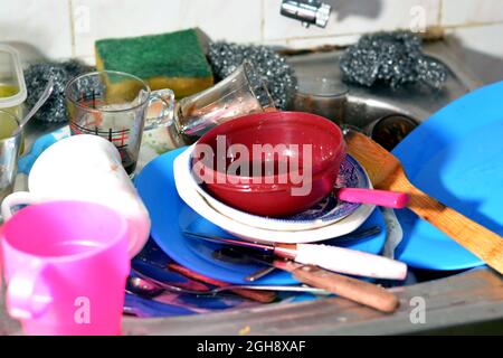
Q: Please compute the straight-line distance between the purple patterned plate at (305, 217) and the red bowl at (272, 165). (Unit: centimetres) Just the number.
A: 7.9
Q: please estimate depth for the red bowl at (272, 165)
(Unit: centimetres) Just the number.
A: 119.6
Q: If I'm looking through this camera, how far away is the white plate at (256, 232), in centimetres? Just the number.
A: 111.2
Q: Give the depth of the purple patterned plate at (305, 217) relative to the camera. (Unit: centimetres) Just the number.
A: 114.2
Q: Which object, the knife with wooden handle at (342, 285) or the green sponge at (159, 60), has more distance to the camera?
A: green sponge
